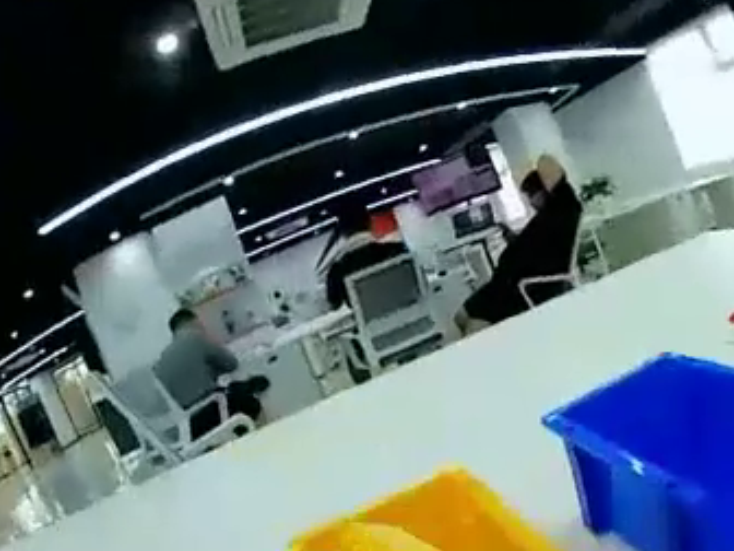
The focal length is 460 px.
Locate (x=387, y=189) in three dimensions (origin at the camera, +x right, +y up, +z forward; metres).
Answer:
(0.195, 0.852, 4.533)

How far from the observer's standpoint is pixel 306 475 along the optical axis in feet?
1.729

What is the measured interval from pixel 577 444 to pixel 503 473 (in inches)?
6.15

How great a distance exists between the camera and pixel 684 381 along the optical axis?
0.246 metres

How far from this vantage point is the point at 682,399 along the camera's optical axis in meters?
0.248

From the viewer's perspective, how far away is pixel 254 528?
1.426 feet

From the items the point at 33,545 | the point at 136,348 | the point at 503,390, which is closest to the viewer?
the point at 503,390

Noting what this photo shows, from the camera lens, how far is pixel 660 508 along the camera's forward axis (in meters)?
0.159

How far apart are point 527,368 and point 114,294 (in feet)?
13.372

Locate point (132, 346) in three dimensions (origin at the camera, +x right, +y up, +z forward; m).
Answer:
(-2.112, -0.558, 3.756)

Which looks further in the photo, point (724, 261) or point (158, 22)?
point (158, 22)

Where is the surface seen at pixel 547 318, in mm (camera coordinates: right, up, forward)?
(318, -70, 777)

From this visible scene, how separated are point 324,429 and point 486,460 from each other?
1.134 feet

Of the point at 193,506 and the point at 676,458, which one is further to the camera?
the point at 193,506

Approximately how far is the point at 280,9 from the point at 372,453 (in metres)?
2.403

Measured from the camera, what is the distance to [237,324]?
11.808ft

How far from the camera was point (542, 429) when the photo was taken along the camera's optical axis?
40.2 centimetres

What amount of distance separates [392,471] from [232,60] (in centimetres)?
261.6

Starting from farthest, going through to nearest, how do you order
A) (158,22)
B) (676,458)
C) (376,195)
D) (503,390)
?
1. (376,195)
2. (158,22)
3. (503,390)
4. (676,458)

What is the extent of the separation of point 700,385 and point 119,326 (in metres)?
4.316

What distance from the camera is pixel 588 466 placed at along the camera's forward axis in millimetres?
228

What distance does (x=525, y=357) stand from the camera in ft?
2.056

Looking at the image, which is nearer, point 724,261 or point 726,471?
point 726,471
